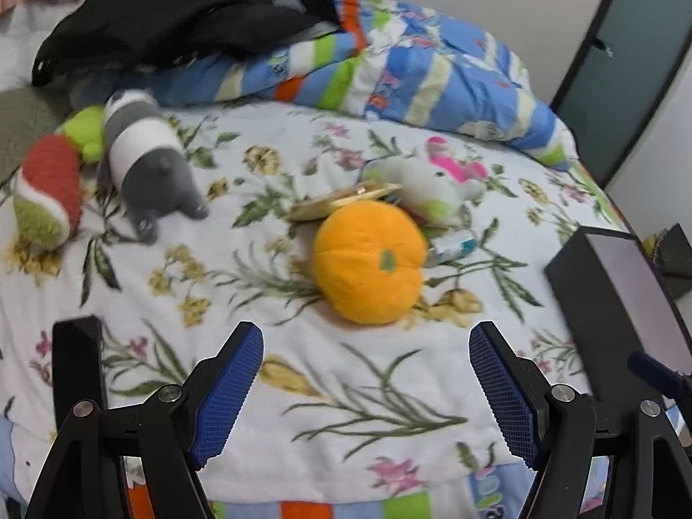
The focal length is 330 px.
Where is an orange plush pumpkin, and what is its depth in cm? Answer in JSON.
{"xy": [368, 249], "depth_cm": 35.5}
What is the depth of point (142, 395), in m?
0.262
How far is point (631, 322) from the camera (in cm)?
34.3
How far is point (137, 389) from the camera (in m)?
0.264
